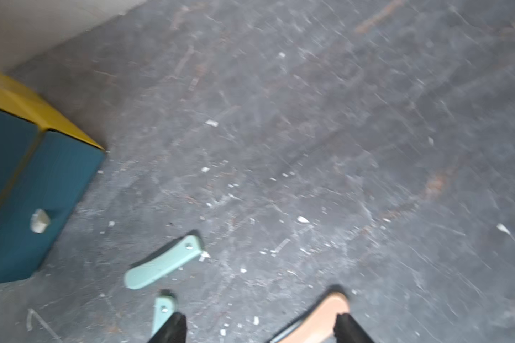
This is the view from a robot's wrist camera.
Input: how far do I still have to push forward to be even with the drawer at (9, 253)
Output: ~145 mm.
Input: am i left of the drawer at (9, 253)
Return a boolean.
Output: False
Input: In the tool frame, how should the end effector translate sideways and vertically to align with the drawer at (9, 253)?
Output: 288 mm to the left / 96 mm down.
